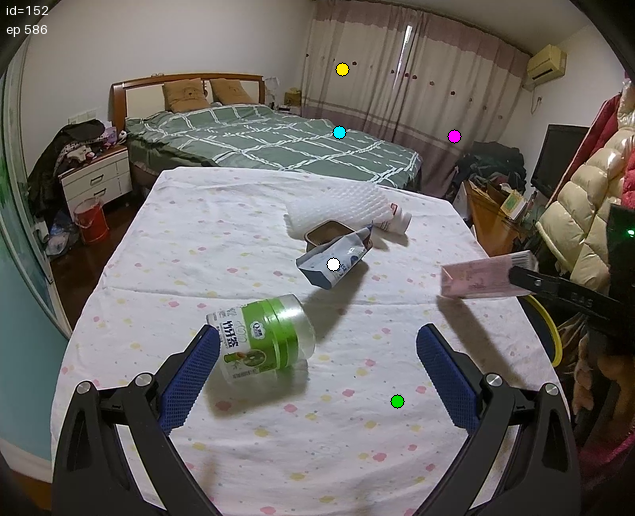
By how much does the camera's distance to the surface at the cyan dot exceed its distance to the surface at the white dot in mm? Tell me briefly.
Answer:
The surface at the cyan dot is 1707mm farther back.
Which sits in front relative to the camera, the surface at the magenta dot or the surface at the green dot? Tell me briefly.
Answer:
That would be the surface at the green dot.
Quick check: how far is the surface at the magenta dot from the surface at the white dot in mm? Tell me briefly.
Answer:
The distance is about 2995mm.
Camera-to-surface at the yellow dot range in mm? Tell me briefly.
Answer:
Approximately 2412mm.
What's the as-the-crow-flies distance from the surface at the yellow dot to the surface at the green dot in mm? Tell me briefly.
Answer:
The distance is about 3438mm.
